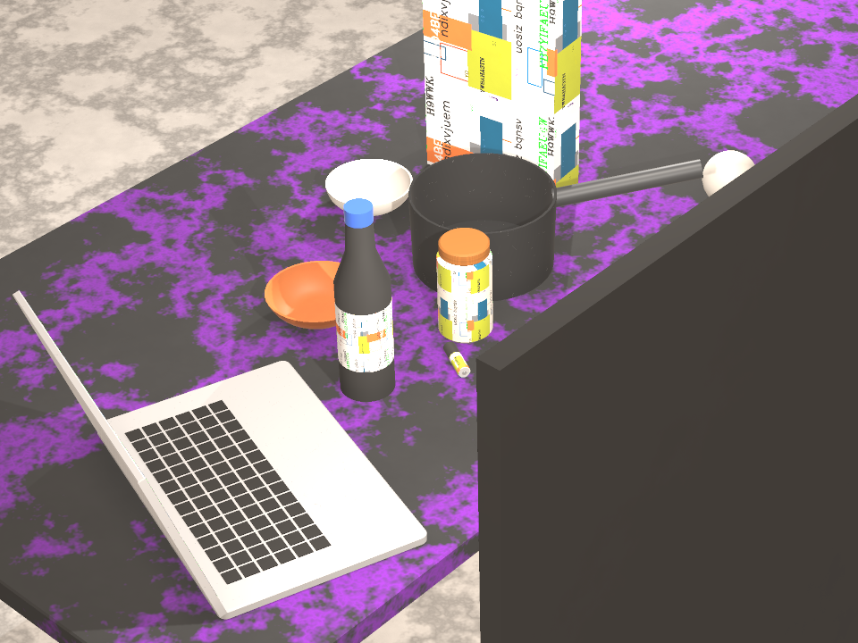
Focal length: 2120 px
nearest pick (pixel (719, 103), the battery at (457, 359))	the battery at (457, 359)
the bowl at (304, 295) range from camera	2.42 m
the bottle at (364, 311) camera distance	2.20 m
